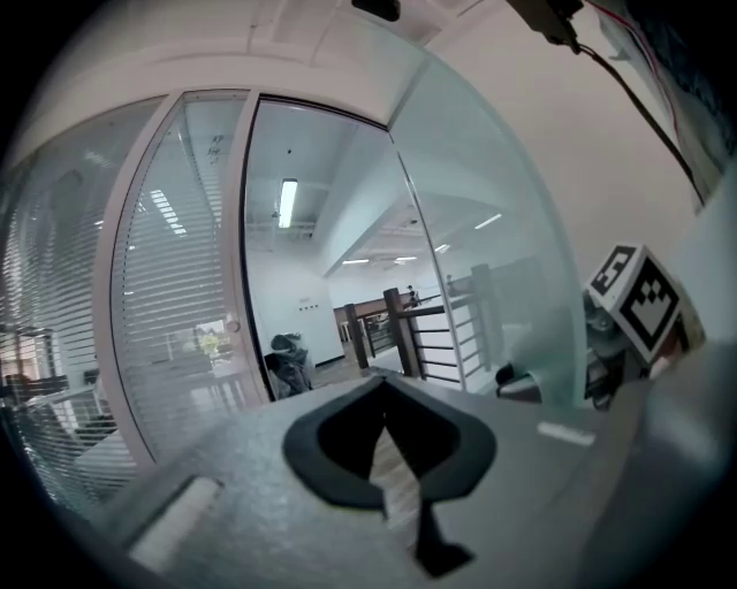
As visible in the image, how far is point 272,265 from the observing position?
126.67 inches

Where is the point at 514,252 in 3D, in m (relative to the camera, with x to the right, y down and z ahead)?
(0.685, -0.193, 0.718)

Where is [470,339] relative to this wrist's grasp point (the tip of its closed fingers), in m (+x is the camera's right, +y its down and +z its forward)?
(0.474, 0.195, 0.697)

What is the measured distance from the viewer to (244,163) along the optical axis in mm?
420

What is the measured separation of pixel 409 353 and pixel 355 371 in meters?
1.324

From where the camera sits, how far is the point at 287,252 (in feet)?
11.283

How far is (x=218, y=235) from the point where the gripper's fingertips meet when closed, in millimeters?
530

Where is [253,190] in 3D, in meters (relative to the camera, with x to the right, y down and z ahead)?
(-1.986, -1.651, 2.252)

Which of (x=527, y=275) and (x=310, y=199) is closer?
(x=527, y=275)

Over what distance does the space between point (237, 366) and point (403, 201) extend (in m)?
1.813

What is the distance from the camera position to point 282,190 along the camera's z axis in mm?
1826

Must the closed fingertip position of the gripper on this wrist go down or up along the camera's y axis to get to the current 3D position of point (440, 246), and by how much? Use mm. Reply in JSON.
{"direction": "up", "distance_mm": 286}

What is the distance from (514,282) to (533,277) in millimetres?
101

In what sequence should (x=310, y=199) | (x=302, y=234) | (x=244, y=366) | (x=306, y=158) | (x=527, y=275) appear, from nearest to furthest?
(x=244, y=366) → (x=527, y=275) → (x=306, y=158) → (x=310, y=199) → (x=302, y=234)

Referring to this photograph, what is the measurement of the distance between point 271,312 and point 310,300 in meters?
0.811

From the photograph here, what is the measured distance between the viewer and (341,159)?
2.247m

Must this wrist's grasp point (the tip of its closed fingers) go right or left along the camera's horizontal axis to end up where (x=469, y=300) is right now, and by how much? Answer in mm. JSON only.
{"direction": "right", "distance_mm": 502}

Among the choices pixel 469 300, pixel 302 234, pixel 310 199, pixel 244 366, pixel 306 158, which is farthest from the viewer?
pixel 302 234

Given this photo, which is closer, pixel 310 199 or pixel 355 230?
pixel 355 230

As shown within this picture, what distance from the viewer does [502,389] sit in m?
0.141

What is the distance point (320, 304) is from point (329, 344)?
87.0cm

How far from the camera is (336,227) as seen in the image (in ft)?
9.058

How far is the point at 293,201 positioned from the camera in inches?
81.11

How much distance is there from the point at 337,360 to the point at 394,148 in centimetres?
347.3

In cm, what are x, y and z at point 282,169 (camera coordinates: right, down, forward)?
(-140.3, -184.0, 211.7)

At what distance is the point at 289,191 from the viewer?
1877 millimetres

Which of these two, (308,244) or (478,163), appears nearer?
(478,163)
